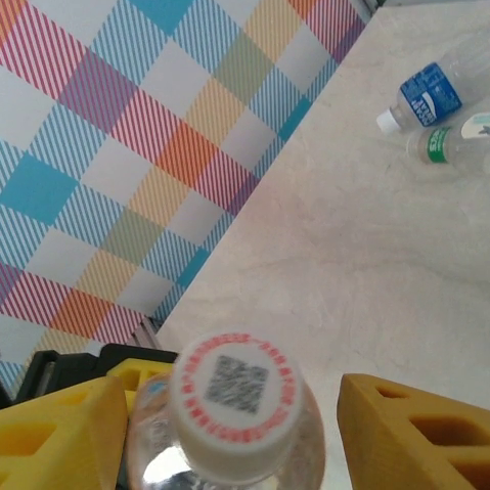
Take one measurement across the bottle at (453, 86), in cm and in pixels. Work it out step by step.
Actual span ≈ 6.2 cm
Edges: (438, 60), (464, 104)
Span in pixels = √((464 − 438)² + (104 − 60)²) = 51 px
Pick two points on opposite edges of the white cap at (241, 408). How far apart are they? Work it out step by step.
Actual span ≈ 2.6 cm
Edges: (170, 408), (302, 408)
Span in pixels = 302 − 170 = 132 px
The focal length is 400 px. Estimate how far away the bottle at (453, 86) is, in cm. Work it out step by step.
Depth = focal length × actual span ÷ span in pixels = 400 × 6.2 ÷ 51 = 48.6 cm
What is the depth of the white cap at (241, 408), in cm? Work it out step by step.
Depth = focal length × actual span ÷ span in pixels = 400 × 2.6 ÷ 132 = 7.9 cm
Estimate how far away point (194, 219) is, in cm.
75.8
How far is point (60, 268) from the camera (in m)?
0.679
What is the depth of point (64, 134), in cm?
59.5
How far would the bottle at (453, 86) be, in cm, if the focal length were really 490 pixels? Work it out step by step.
Depth = focal length × actual span ÷ span in pixels = 490 × 6.2 ÷ 51 = 59.6 cm
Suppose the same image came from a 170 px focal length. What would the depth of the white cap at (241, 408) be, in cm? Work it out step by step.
Depth = focal length × actual span ÷ span in pixels = 170 × 2.6 ÷ 132 = 3.3 cm
